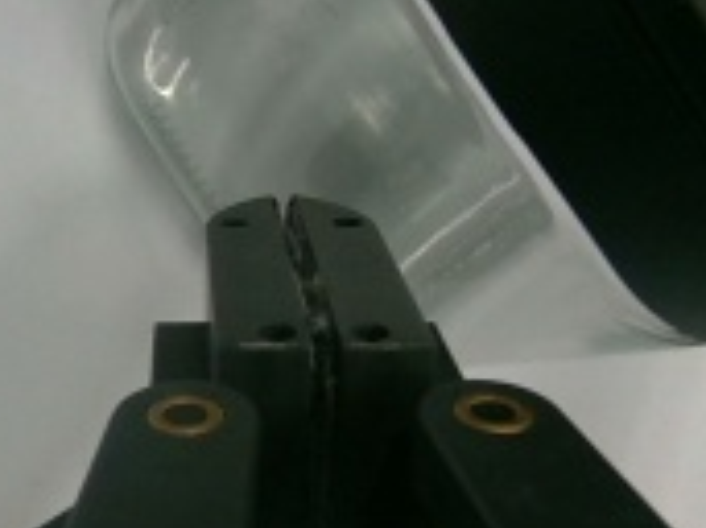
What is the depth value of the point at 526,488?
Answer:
Somewhere near 6.9 cm.
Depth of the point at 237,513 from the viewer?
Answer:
6.4 cm, roughly.
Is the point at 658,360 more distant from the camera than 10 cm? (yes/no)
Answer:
yes
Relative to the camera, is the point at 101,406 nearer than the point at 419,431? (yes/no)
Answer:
no
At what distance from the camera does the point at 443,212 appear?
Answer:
15.0 cm or so.
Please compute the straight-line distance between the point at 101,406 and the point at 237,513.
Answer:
About 6.4 cm.
